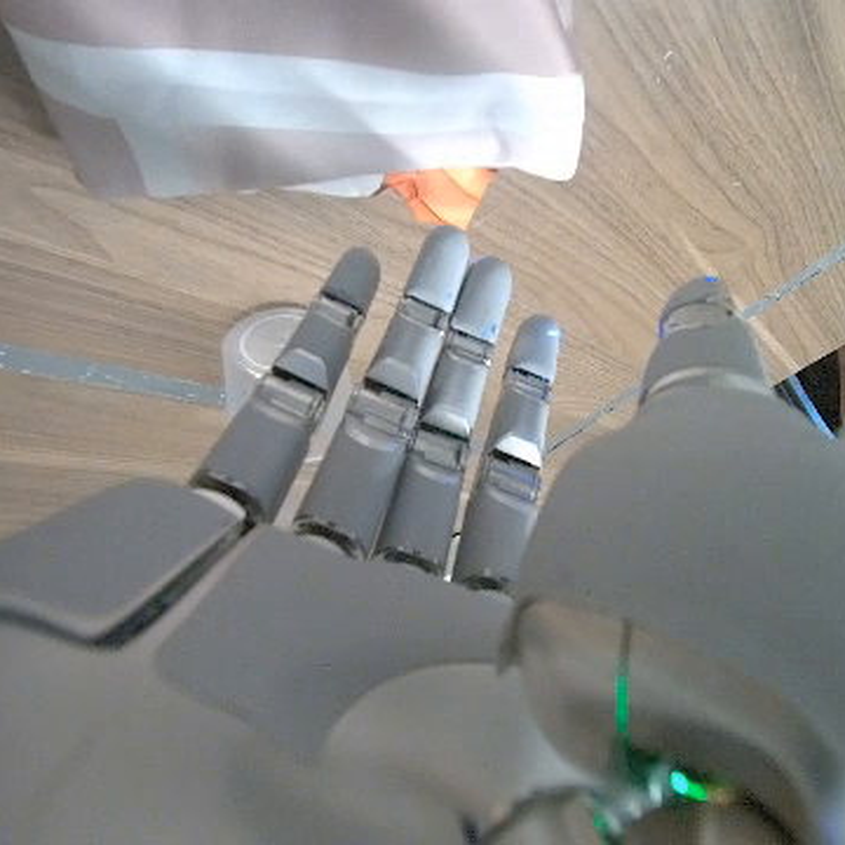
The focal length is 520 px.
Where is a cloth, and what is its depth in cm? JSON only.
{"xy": [346, 116], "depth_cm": 17.1}
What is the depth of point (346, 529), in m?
0.098
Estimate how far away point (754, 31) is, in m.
0.237
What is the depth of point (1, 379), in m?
0.270
